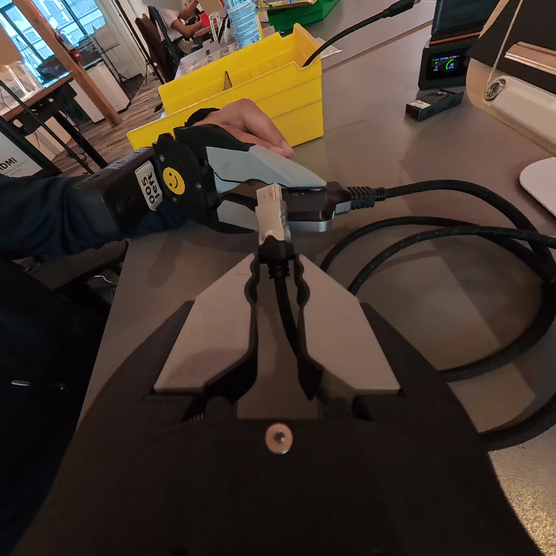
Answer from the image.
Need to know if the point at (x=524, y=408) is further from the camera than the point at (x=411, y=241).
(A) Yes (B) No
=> (B)
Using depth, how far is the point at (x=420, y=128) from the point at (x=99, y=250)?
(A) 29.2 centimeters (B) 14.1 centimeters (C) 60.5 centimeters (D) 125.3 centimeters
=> (C)
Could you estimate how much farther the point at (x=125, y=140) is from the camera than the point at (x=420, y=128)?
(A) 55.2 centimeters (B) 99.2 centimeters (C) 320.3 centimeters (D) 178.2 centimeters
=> (C)
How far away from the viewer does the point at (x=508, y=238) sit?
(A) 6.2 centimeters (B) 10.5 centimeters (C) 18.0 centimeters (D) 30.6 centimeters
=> (C)
